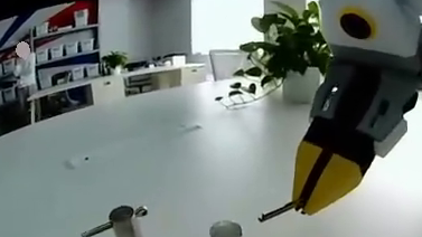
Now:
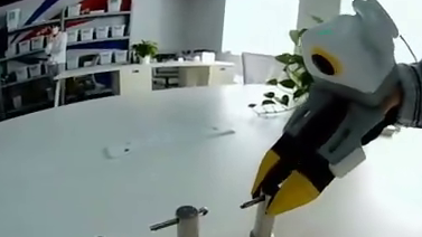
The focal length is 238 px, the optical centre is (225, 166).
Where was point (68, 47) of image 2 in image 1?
[39, 67]
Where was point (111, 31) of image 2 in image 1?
[80, 46]
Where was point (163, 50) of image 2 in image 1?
[134, 59]
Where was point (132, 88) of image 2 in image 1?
[105, 100]
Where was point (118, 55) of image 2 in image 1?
[89, 69]
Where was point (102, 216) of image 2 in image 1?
[59, 229]
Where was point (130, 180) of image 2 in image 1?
[89, 188]
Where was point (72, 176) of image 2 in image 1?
[34, 191]
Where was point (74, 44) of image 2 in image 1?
[45, 63]
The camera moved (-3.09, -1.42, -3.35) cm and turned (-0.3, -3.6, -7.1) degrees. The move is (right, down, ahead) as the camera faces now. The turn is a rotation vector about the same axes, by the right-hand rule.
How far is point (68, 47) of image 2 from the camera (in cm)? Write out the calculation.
In image 1: (39, 67)
Lens distortion: too large to triangulate
Depth ~ 368.8 cm
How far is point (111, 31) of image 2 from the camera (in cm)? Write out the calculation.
In image 1: (80, 46)
Lens distortion: too large to triangulate
Depth ~ 402.7 cm
